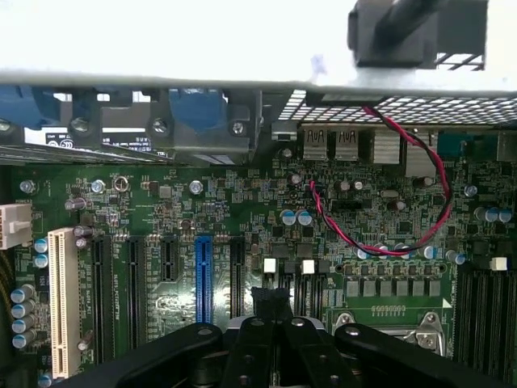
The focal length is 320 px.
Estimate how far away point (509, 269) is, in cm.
18.9
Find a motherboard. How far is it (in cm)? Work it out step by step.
Location: (158, 250)
Edge pixels: (16, 267), (509, 269)
Size in pixels = √((509 − 16)² + (269 − 267)²) = 493 px
Physical size ≈ 29.7 cm
Depth = focal length × physical size / size in pixels = 320 × 29.7 / 493 = 19.3 cm
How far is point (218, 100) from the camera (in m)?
0.072
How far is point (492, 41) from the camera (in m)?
0.045
